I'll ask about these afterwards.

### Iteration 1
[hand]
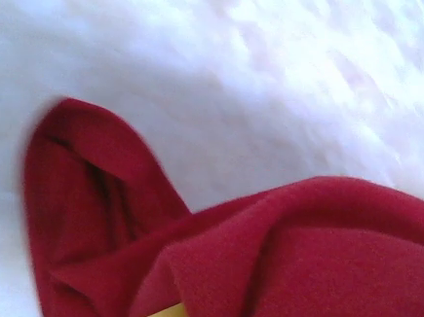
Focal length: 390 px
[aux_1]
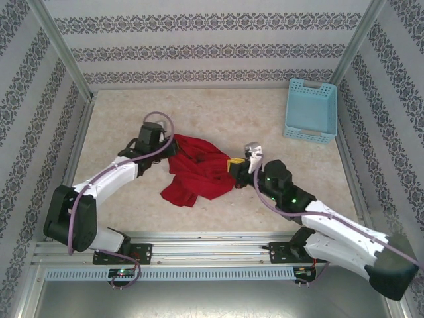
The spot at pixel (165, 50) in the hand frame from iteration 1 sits 24.9 cm from the camera.

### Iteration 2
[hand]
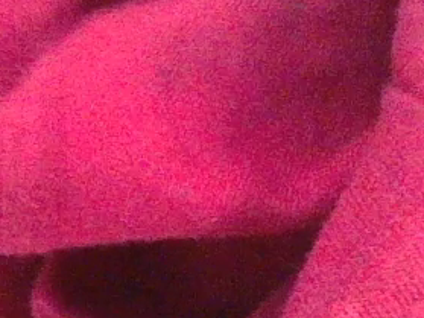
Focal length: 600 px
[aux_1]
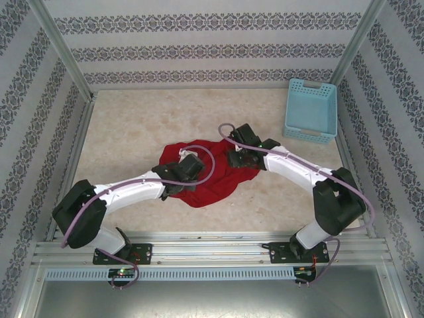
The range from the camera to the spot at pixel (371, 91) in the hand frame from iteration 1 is 31.7 cm.
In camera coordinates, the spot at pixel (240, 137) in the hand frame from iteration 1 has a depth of 25.4 cm.
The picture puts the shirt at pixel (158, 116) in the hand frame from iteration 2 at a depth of 9.2 cm.
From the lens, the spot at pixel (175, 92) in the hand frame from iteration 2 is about 9.4 cm away.
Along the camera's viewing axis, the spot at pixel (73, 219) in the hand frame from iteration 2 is 8.9 cm out.
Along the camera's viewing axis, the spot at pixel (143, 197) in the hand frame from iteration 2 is 9.1 cm out.
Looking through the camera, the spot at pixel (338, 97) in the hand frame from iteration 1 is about 30.0 cm away.
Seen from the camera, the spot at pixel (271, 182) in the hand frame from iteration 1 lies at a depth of 25.4 cm.
